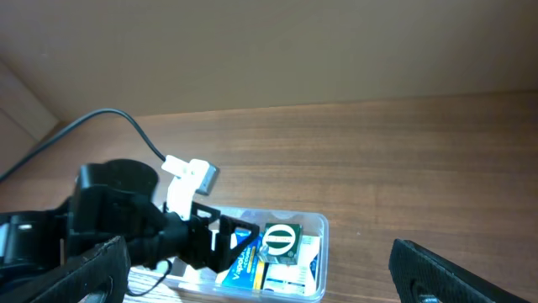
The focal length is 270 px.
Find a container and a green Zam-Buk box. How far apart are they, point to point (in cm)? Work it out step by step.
Container: at (195, 281), depth ≈ 46.7 cm
Green Zam-Buk box: at (279, 251), depth ≈ 43.5 cm
Gap across the image ≈ 15.7 cm
Depth gap = 46.7 - 43.5 = 3.2 cm
Distance = √(gap across the image² + depth gap²) = √(15.7² + 3.2²) = 16.0 cm
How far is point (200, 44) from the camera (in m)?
0.71
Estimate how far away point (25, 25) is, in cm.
74.9
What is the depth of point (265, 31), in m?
0.66
